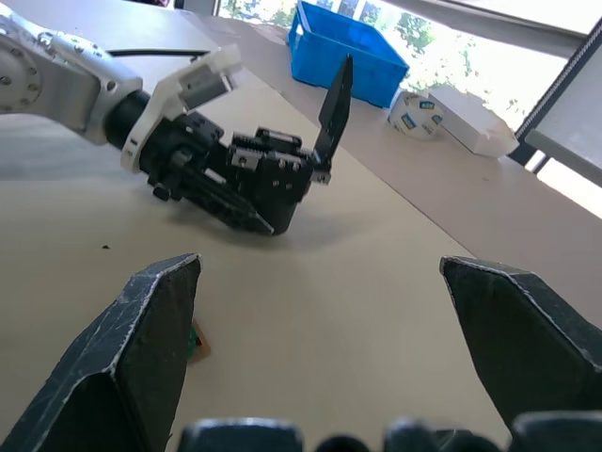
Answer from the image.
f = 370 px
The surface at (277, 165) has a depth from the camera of 262 millimeters.
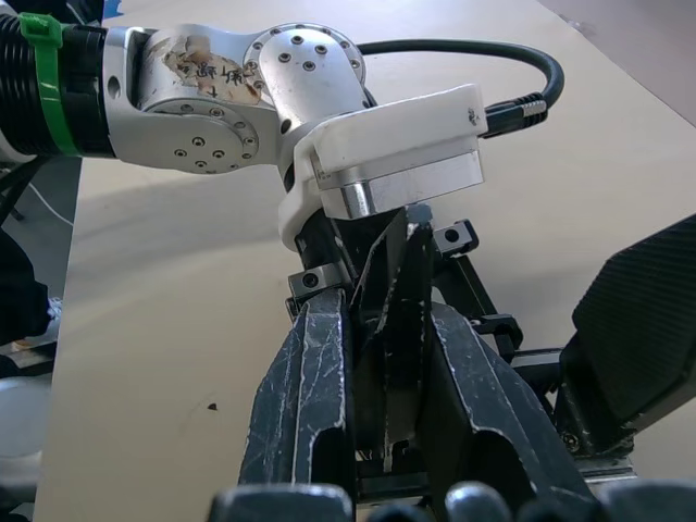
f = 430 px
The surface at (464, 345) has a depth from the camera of 73 millimeters.
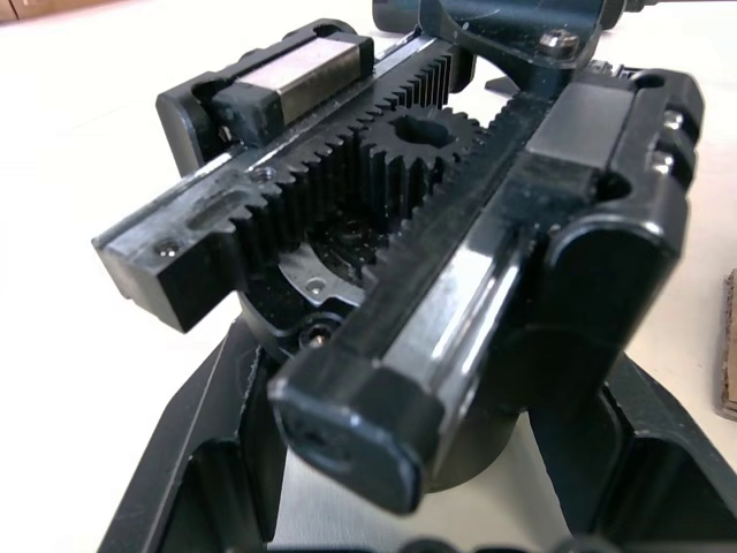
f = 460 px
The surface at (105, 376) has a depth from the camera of 108 millimeters.
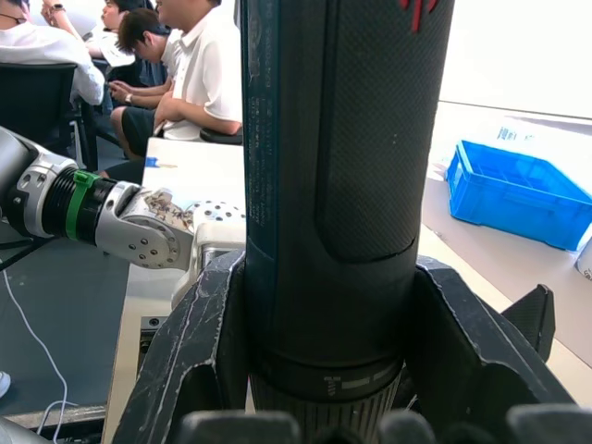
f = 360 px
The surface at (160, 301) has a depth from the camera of 309 millimeters.
